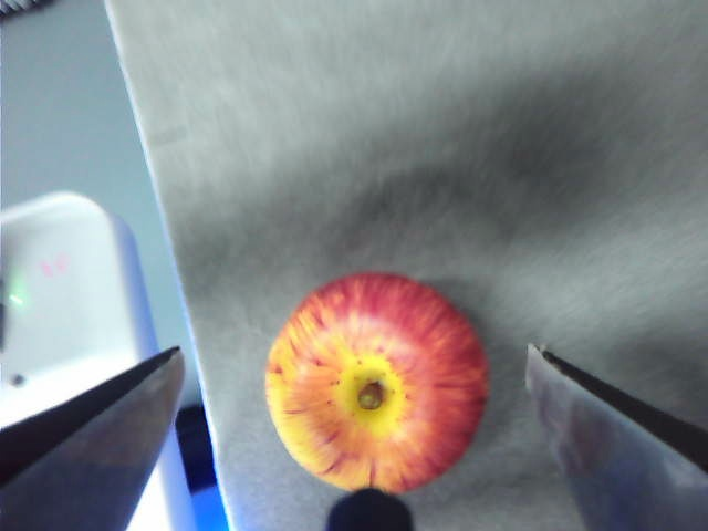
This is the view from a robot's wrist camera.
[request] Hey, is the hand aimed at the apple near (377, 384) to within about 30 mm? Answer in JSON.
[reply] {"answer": true}
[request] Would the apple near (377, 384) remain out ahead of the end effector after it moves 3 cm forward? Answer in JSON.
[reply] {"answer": false}
